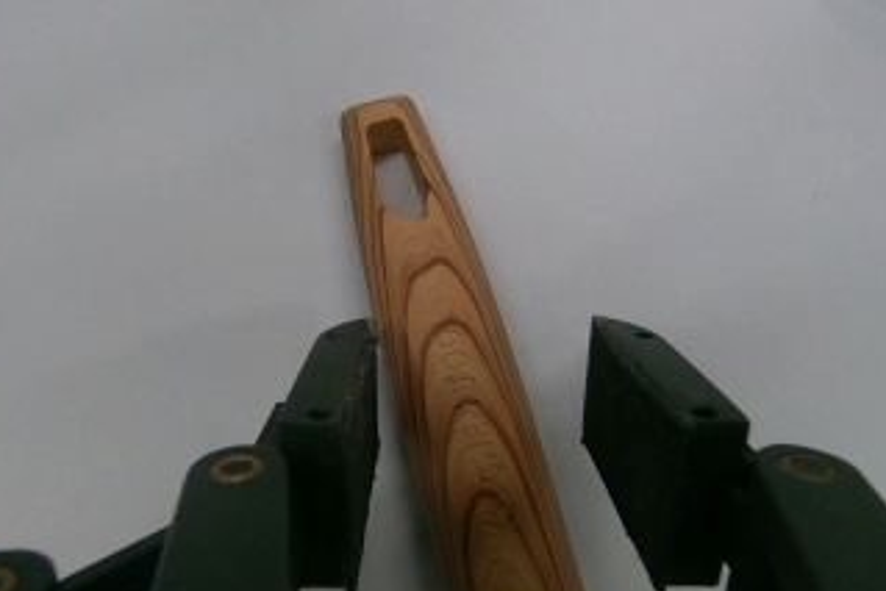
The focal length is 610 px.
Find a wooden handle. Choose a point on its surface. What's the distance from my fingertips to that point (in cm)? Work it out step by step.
Where the fingertips would meet: pixel (471, 373), depth ≈ 11.4 cm
Wooden handle: pixel (470, 434), depth ≈ 9.9 cm
Forward = object depth − fingertip depth = 9.9 − 11.4 = -1.5 cm
Right of the fingertips ≈ -0.1 cm
Down from the fingertips ≈ 0.9 cm
Straight-line distance = √(forward² + right² + down²) = √((-1.5)² + (-0.1)² + 0.9²) = 1.8 cm
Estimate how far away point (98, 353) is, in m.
0.120
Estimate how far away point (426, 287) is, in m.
0.106
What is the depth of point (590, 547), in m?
0.115
